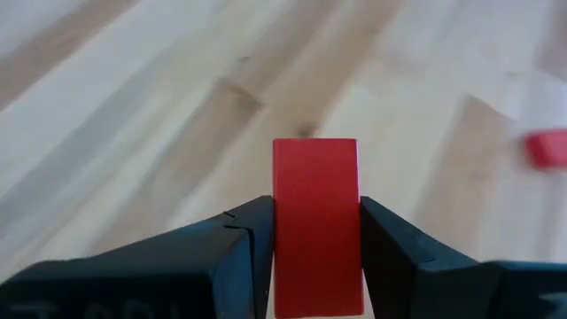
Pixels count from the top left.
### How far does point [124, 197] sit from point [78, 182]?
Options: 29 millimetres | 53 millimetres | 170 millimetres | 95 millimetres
29 millimetres

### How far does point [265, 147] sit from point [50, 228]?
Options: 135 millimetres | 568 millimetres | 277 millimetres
135 millimetres

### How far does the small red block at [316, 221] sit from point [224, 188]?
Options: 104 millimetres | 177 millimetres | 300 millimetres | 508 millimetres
104 millimetres

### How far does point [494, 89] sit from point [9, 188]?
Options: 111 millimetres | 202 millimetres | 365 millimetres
365 millimetres

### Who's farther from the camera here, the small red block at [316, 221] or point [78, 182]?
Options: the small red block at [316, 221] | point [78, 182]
point [78, 182]

